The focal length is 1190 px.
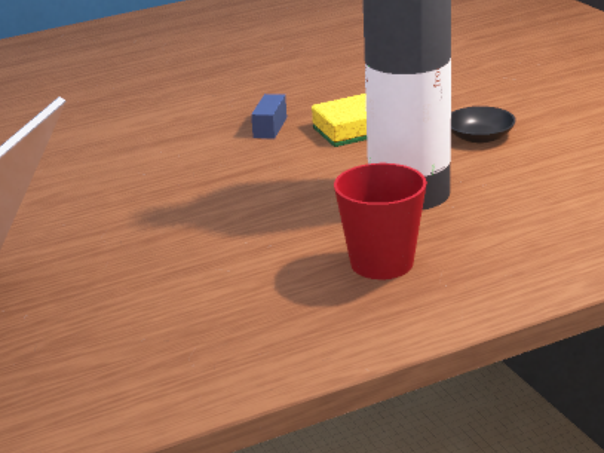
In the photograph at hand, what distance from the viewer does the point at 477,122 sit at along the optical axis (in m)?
1.44

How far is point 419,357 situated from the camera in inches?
40.78

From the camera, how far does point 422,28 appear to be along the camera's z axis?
117.3 centimetres

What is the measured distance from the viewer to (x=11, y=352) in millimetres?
1073

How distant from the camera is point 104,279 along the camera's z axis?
1178 mm

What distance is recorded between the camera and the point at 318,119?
1447 millimetres

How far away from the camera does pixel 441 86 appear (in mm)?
1215

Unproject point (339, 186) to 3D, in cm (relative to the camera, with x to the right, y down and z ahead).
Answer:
(3.6, -3.8, 114.7)

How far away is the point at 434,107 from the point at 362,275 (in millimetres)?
194

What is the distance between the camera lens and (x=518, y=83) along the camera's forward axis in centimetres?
155.7

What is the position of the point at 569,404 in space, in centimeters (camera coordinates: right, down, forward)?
(47.4, 31.7, 214.6)

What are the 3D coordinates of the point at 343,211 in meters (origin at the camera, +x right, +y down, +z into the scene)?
(0.039, -0.014, 1.128)

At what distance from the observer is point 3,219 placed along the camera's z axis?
1.12 metres
